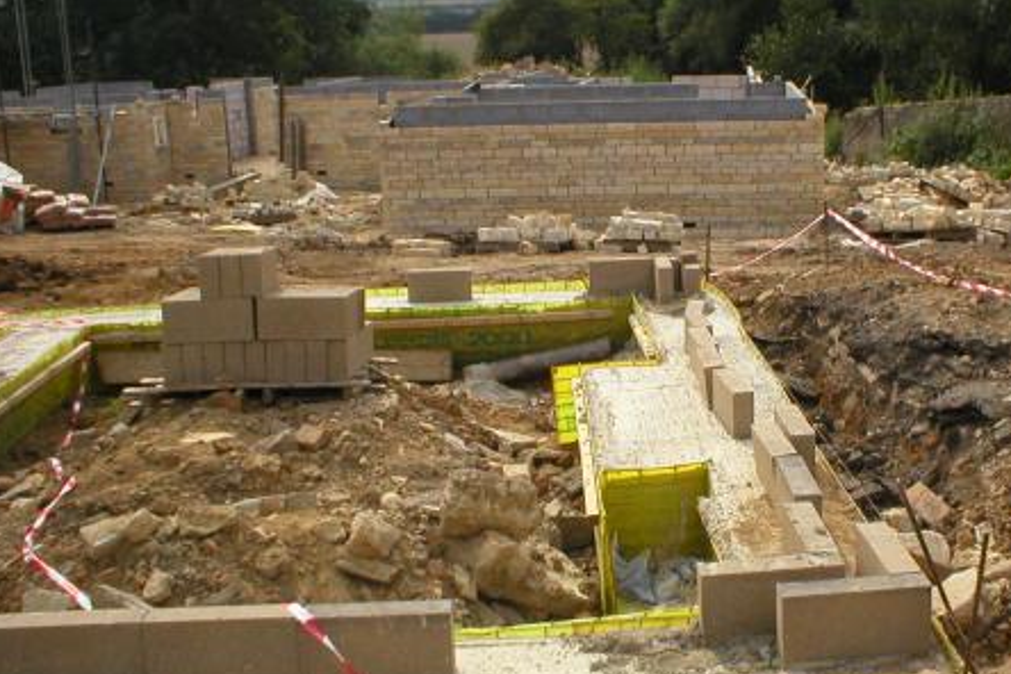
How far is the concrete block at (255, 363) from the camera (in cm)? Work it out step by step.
Edge pixels: (255, 341), (255, 385)
True size: about 27.9 cm
Size in the image = 385 - 341 = 44 px
Focal length: about 1350 px
Depth = focal length * true size / size in the image = 1350 * 27.9 / 44 = 856.0 cm
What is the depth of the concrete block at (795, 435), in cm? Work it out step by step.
Edge pixels: (776, 406), (815, 464)
True size: about 36.2 cm
Size in the image = sqrt((815 - 776)^2 + (464 - 406)^2) = 70 px
Depth = focal length * true size / size in the image = 1350 * 36.2 / 70 = 698.1 cm
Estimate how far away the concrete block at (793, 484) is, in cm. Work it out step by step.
Edge pixels: (795, 453), (795, 502)
True size: about 23.0 cm
Size in the image = 502 - 453 = 49 px
Depth = focal length * true size / size in the image = 1350 * 23.0 / 49 = 633.7 cm
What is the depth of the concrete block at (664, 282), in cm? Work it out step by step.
Edge pixels: (664, 255), (664, 304)
True size: about 41.2 cm
Size in the image = 304 - 255 = 49 px
Depth = focal length * true size / size in the image = 1350 * 41.2 / 49 = 1135.1 cm
